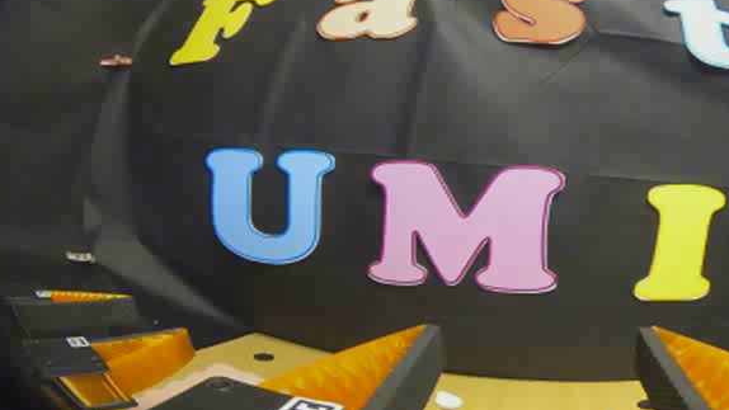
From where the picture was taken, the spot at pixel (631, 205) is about 59.7 centimeters away.
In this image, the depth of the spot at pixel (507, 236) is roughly 69.2 centimeters.
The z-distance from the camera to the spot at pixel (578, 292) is 63.9 centimeters.
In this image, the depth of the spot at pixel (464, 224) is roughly 72.5 centimeters.
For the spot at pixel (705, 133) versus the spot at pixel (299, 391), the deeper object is the spot at pixel (705, 133).
